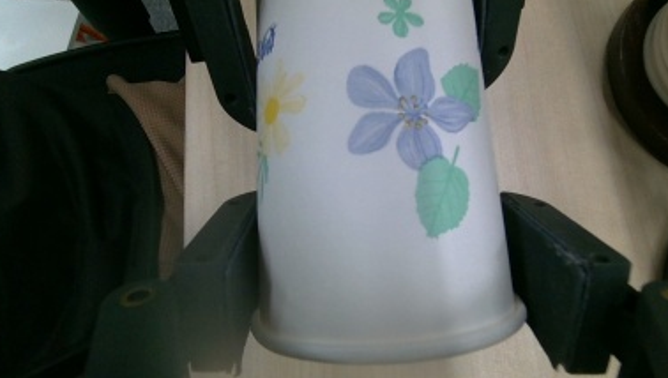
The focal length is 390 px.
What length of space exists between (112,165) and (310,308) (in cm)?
25.4

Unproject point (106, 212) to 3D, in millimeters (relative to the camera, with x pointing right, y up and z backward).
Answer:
(-145, -15, -249)

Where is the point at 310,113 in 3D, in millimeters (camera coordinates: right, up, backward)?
(-4, 12, -63)

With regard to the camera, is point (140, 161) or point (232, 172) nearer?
point (232, 172)

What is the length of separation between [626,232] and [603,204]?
14mm

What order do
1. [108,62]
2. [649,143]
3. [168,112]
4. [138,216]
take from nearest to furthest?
[649,143], [138,216], [168,112], [108,62]

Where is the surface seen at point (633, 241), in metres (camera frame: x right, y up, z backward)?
(0.121, -0.021, -0.150)

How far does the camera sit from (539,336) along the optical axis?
0.237 ft

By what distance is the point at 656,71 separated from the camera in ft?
0.485

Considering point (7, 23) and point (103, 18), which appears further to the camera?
point (7, 23)

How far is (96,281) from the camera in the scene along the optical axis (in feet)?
0.751

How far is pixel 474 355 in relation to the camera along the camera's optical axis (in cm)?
14.8

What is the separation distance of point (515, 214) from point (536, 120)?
109mm

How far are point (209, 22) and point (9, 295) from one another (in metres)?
0.203

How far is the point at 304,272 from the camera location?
0.063 meters

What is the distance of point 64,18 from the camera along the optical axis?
0.823 m

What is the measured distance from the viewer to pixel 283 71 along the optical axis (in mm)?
67

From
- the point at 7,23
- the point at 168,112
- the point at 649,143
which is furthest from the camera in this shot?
the point at 7,23

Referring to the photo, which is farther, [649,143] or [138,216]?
[138,216]

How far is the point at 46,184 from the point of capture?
0.763 feet

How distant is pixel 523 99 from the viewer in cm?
17.0

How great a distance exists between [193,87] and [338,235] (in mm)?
157

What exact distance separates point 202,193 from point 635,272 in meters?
0.185
